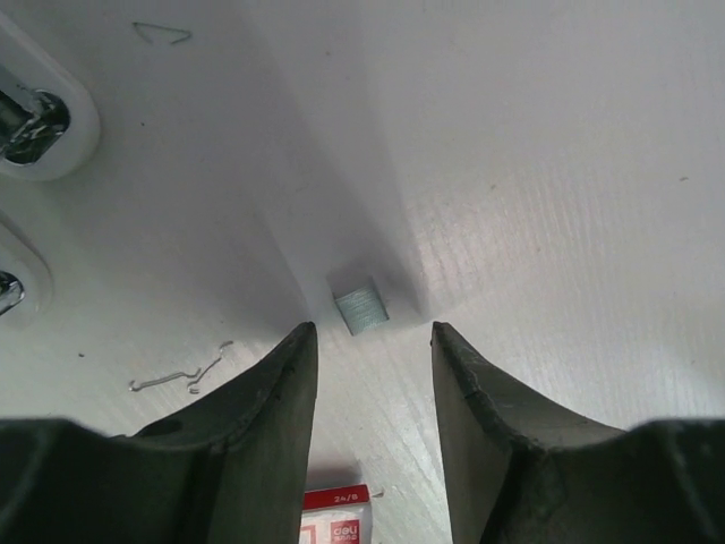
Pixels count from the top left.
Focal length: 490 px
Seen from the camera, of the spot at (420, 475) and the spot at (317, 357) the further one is the spot at (420, 475).
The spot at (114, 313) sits 141 mm from the camera.
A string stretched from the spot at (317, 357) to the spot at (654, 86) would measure 126 mm.
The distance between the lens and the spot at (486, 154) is 139 mm.
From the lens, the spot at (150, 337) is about 145 mm away.
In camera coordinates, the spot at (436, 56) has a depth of 127 mm.
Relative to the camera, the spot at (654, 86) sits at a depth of 139 mm.
